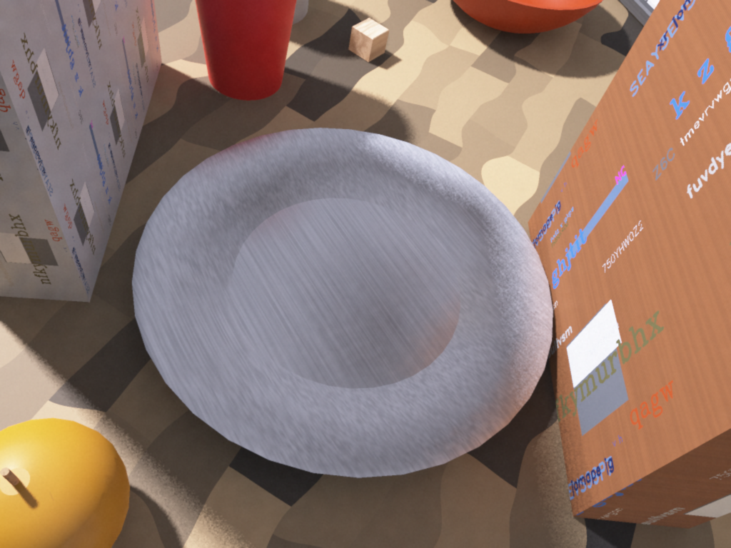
### What is the distance between the cube near x=368, y=39 and the plate near x=342, y=302, measured point to point? Use centimeters.
22.9 cm

### Which is nearer in depth, the cube near x=368, y=39 or the plate near x=342, y=302?
The plate

### What depth does the camera see the spot at x=33, y=410 at? Use centimeters.
25.5 cm

### How far back from the lens is the spot at x=42, y=453? Use centimeters.
19.4 cm

### i need the depth for the spot at x=608, y=514
Use centimeters.
26.1 cm

